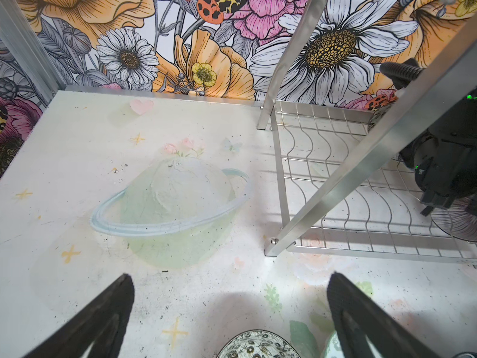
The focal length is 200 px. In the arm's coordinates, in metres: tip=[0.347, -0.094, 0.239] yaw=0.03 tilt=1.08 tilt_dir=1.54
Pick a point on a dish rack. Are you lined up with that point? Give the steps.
Dish rack: at (361, 225)
Going straight down, the gripper lands at: (212, 312)
Offset right in the image: about 0.274 m
Offset up in the image: about 0.125 m
Image right, in the arm's axes = (cos(yaw), sin(yaw)) = (cos(0.03), sin(0.03)) = (1.000, 0.030)
Image up, in the arm's axes = (-sin(yaw), cos(yaw)) = (-0.030, 1.000)
Move = offset right * image right + offset up * image up = 0.274 * (1.000, 0.030) + 0.125 * (-0.030, 1.000) = (0.270, 0.133) m
Target = tip + move = (0.347, -0.094) + (0.270, 0.133) = (0.617, 0.039) m
Distance to move = sqrt(0.270^2 + 0.133^2) = 0.301 m
Lined up (within 0.02 m)? 0.301 >= 0.02, so no
